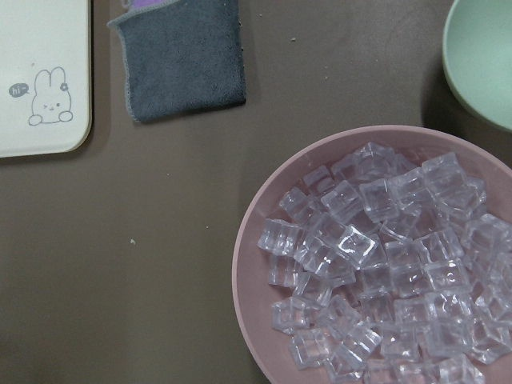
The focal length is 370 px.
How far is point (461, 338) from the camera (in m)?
0.25
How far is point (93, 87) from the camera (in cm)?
40.4
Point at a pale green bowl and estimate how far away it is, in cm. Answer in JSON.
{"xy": [477, 39], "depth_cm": 30.1}
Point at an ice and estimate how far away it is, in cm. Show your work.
Location: (290, 316)
Edges: (291, 297), (291, 334)
Span in pixels = 334 - 297 = 37 px
True span ≈ 2.7 cm
Distance = focal length * true span / span in pixels = 370 * 2.7 / 37 = 27.0 cm
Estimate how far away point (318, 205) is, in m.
0.28
